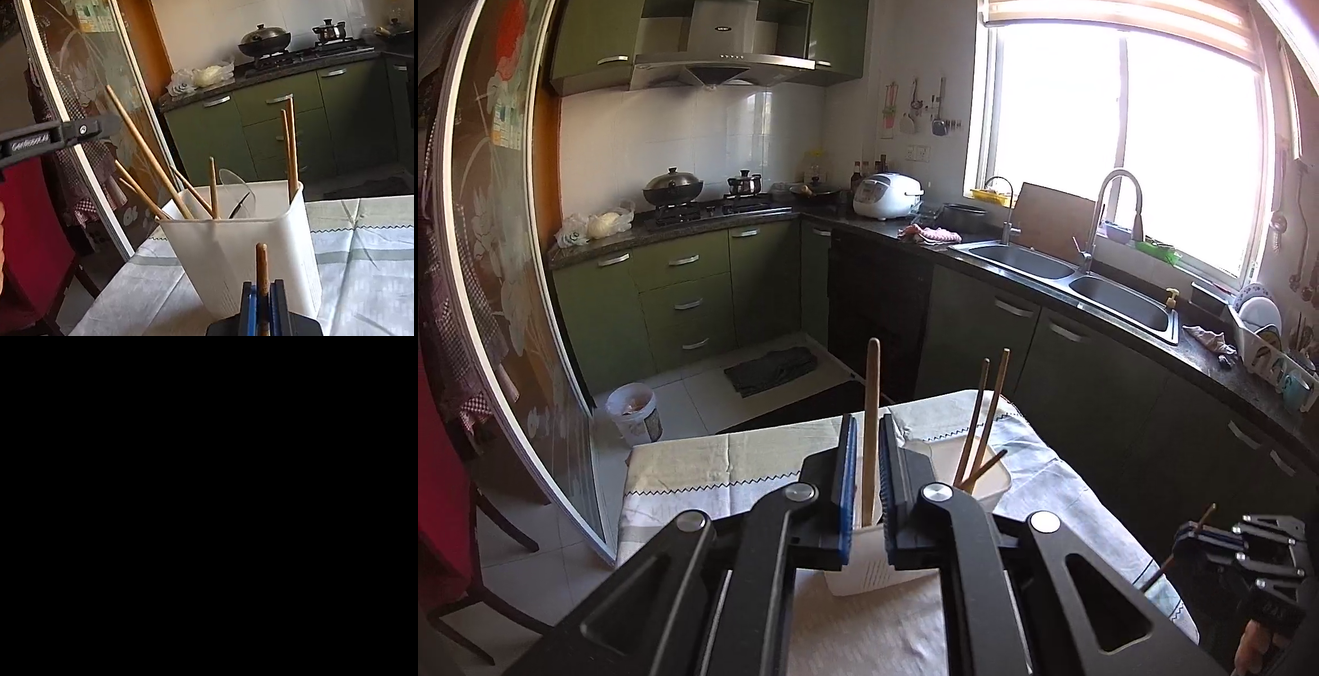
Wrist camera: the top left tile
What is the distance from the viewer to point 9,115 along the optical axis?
2.576 meters

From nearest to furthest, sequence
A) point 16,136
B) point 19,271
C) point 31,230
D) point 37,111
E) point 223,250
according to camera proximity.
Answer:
point 16,136 < point 223,250 < point 19,271 < point 31,230 < point 37,111

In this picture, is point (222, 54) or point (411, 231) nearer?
point (411, 231)

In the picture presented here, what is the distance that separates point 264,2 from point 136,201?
62.73 inches

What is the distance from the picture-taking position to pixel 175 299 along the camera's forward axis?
44.1 centimetres

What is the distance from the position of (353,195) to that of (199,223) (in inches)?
66.08

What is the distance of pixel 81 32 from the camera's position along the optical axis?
119.8cm

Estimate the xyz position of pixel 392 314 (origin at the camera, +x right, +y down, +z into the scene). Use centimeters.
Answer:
(19.4, 15.2, 28.1)

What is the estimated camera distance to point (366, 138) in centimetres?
176.0

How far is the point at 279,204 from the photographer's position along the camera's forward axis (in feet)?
1.009

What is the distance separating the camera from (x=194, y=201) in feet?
1.181

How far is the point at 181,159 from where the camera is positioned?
1.946m

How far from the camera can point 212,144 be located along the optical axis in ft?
6.184

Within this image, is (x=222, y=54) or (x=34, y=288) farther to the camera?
(x=222, y=54)

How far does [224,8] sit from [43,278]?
1930 mm

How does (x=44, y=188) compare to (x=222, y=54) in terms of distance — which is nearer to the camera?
(x=44, y=188)

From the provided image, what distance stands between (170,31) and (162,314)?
212.0cm

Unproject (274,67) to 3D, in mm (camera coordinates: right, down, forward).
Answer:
(354, -563, 1727)

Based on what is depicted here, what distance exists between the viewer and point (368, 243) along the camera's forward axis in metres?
0.397

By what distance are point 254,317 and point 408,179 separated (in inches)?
76.37

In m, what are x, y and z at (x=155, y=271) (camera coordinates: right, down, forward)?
(-0.089, 0.169, 0.526)

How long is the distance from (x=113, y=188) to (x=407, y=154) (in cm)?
155.8

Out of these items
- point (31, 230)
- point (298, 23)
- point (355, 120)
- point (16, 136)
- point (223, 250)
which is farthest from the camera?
point (298, 23)
